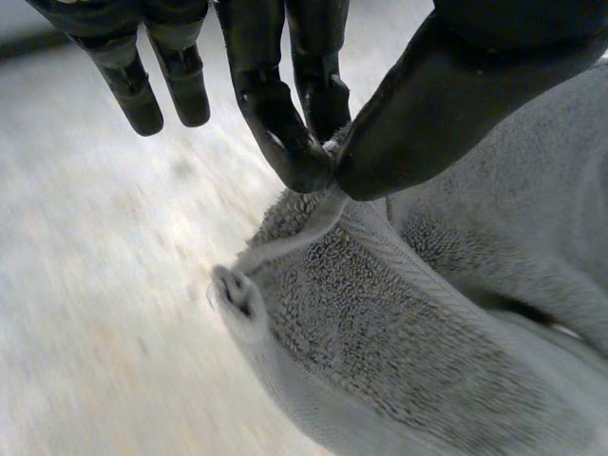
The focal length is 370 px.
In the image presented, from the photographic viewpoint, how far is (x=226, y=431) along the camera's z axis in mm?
465

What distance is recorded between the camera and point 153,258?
1.991 feet

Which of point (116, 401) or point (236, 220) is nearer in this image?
point (116, 401)

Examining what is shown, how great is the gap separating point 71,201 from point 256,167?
32.4 cm

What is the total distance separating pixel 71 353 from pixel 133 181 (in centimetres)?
29.5

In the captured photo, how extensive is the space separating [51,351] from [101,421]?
0.13m

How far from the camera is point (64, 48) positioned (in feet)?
2.57

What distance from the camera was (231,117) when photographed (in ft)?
2.32

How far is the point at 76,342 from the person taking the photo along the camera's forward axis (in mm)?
534

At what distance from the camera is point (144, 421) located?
1.550 feet

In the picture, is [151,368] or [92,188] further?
[92,188]

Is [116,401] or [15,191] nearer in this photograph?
[116,401]

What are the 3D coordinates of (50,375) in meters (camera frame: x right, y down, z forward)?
(-0.349, 0.199, 0.507)

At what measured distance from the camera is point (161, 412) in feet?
1.57

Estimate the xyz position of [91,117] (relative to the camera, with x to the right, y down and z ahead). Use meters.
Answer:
(-0.410, -0.219, 0.712)

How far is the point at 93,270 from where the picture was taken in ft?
1.95

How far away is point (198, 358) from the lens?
523mm

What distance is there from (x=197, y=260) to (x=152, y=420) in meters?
0.23

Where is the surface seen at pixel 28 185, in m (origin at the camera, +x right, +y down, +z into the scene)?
(-0.489, -0.081, 0.654)

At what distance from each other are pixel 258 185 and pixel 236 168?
55 mm

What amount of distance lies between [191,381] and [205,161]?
36.9 cm
